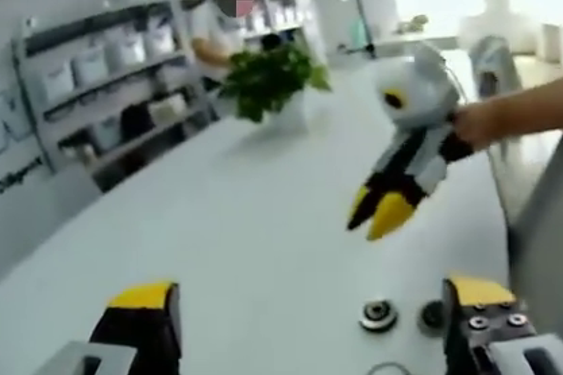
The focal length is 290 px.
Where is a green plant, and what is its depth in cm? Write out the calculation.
Location: (263, 78)
Edge pixels: (228, 96), (311, 59)
Size in pixels = √((311 - 228)² + (96 - 59)²) = 91 px
Real size ≈ 28.5 cm
Distance from the camera = focal length · real size / size in pixels = 290 · 28.5 / 91 = 90.8 cm
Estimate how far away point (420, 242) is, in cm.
36.7
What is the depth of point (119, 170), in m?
2.191
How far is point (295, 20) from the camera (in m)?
3.920
